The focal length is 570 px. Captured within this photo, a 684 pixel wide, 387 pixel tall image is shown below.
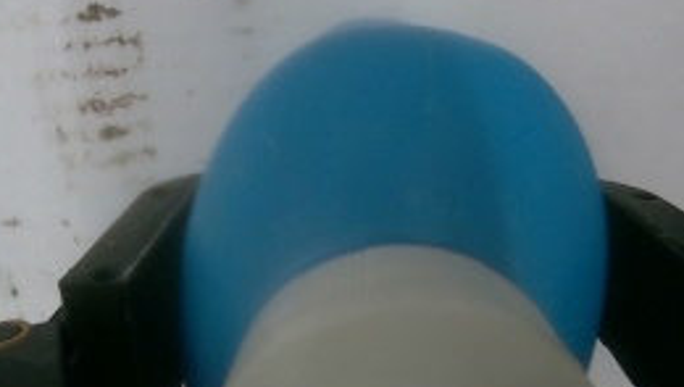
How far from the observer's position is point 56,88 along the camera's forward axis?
8.74 inches

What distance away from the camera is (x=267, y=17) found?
21.4cm

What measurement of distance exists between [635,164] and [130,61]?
0.20 meters

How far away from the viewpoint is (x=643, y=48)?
8.48 inches

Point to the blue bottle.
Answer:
[395,156]

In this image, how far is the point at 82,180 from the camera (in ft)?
0.76

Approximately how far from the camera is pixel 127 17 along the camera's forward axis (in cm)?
21.4

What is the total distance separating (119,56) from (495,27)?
5.64 inches

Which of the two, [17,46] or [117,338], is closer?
[117,338]

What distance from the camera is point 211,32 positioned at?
0.707 feet

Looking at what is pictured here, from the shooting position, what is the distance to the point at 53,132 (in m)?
0.23

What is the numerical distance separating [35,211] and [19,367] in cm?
19.8

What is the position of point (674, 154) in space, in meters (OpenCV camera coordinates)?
(0.132, -0.016, 0.226)

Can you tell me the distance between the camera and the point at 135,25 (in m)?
0.21

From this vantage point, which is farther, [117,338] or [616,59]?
[616,59]

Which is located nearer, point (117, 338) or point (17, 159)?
point (117, 338)

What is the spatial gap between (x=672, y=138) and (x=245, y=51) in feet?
0.56

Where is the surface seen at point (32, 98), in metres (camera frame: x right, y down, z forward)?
(-0.122, -0.037, 0.223)
